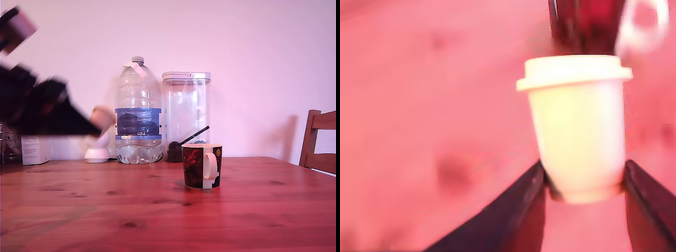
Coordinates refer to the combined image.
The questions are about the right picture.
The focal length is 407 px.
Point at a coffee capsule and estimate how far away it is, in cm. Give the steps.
Pixel: (577, 126)
Opposite edges: (574, 55), (574, 203)
Apparent size = 203 - 55 = 148 px
Real size: about 4.1 cm
Depth = focal length * real size / apparent size = 407 * 4.1 / 148 = 11.3 cm
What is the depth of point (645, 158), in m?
0.267
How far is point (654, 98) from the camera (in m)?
0.310
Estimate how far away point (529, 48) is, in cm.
34.8
